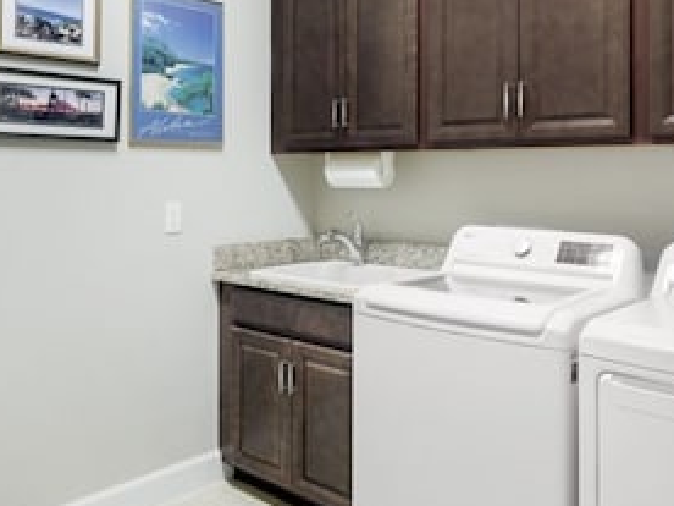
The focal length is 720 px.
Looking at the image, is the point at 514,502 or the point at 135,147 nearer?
the point at 514,502

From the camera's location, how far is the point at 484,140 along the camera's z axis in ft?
7.91

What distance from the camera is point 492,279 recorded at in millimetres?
2427

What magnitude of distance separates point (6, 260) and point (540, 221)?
1.86 metres

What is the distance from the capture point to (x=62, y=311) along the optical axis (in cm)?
242

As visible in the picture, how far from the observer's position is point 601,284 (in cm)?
222

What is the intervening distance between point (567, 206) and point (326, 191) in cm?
113

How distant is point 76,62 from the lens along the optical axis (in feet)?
7.67

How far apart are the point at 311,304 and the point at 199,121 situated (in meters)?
0.86

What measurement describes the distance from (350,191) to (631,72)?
1.41 metres

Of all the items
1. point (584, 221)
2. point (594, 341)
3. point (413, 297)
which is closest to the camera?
point (594, 341)

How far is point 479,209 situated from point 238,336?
1.08 meters

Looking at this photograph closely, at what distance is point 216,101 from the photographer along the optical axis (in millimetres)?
2831

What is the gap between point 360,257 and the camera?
311cm

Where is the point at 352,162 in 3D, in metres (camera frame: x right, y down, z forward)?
(0.06, -0.38, 2.93)

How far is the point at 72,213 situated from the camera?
2.41 metres

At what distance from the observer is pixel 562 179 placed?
262 centimetres

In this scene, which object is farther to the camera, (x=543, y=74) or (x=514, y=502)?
(x=543, y=74)

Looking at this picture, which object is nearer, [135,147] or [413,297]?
[413,297]

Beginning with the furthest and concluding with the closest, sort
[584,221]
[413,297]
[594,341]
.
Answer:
[584,221]
[413,297]
[594,341]

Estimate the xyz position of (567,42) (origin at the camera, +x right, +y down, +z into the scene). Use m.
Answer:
(0.69, -0.64, 2.19)

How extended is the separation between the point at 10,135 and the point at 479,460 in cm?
169

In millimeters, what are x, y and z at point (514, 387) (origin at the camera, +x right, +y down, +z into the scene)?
(428, 321, 1847)
